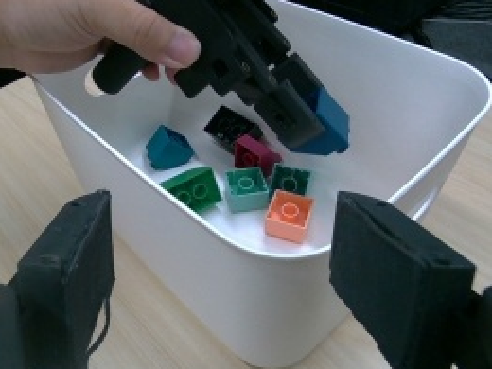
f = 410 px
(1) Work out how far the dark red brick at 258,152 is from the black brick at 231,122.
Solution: 5.5 cm
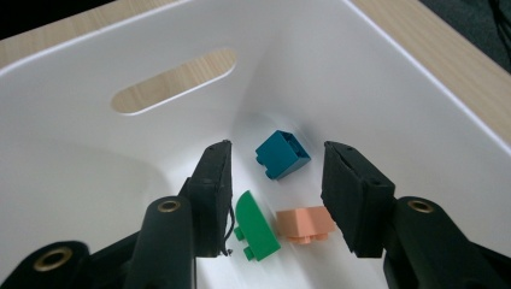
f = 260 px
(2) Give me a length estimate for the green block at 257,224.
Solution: 4.7 cm
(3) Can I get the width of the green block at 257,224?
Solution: 2.1 cm
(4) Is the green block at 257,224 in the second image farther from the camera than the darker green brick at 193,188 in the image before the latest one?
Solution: no
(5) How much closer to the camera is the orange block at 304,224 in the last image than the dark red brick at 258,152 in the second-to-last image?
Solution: 16.7 cm
